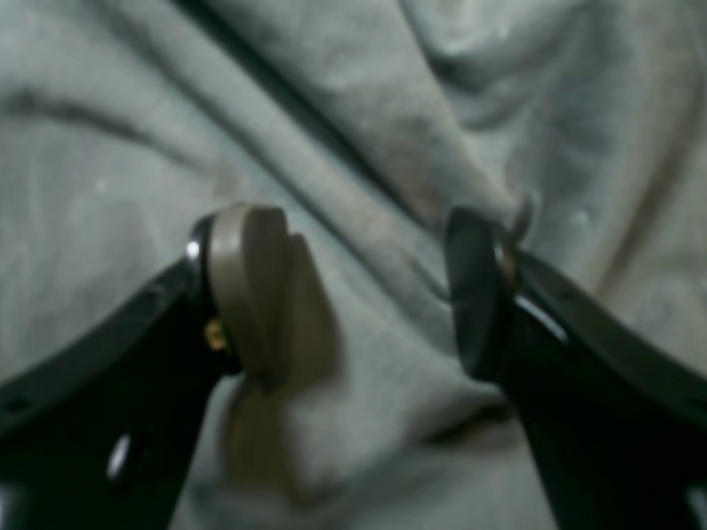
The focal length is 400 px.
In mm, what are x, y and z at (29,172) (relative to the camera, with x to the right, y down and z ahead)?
(-97, -28, 122)

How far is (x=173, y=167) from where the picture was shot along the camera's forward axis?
122mm

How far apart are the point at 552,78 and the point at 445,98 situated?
1.42 inches

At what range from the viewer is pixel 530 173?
5.15 inches

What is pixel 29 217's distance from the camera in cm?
12.1

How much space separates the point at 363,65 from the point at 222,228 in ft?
0.259

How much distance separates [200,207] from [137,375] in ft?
0.206

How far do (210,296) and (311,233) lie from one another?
1.63 inches

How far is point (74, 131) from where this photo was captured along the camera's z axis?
0.404 feet

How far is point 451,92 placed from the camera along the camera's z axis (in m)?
0.133

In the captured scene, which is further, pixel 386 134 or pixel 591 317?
pixel 386 134

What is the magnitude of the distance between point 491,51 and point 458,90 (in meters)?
0.015

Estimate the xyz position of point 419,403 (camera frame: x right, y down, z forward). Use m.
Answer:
(0.018, 0.038, 0.109)

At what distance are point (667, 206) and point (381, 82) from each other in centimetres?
10.1

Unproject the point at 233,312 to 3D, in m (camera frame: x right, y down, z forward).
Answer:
(-0.025, 0.010, 0.084)

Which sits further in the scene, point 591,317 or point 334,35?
point 334,35

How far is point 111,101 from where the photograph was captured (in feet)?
0.404

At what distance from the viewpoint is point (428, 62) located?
132 mm

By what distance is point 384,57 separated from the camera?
130 mm

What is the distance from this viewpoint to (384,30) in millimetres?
131
